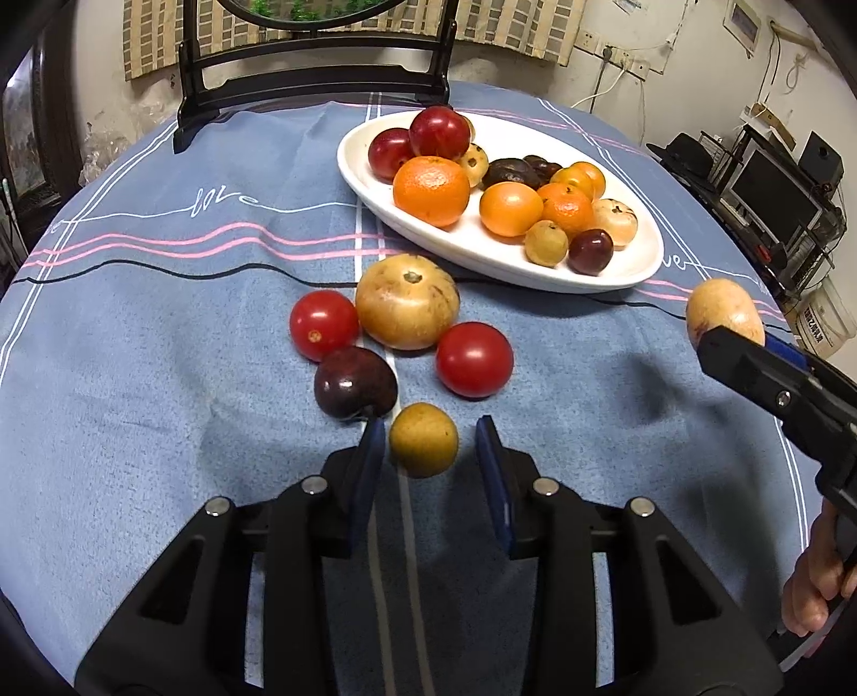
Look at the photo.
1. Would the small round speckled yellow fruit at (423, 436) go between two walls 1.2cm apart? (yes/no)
No.
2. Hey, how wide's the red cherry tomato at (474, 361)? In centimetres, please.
About 3.2cm, judging by the image.
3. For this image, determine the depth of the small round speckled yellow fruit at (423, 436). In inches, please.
The depth is 4.2in.
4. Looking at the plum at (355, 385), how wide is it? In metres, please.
It measures about 0.030m.
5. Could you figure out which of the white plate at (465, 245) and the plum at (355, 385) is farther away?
The white plate, I'd say.
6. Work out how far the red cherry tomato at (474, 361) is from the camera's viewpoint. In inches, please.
The red cherry tomato at (474, 361) sits about 5.0in away.
